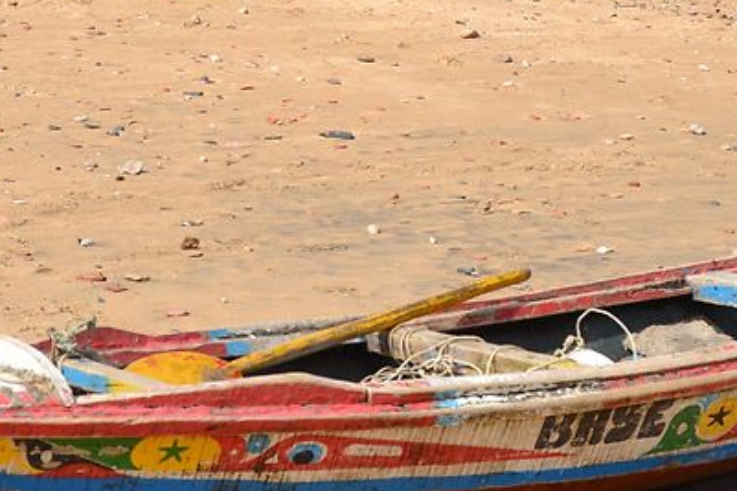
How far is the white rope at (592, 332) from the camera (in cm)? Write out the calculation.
Endpoints: (554, 353), (640, 353)
Physical size ~ 24.5 cm
Size in the image = 640 - 554 = 86 px
Focal length ~ 2050 px
Distance = focal length * physical size / size in the image = 2050 * 24.5 / 86 = 584.0 cm
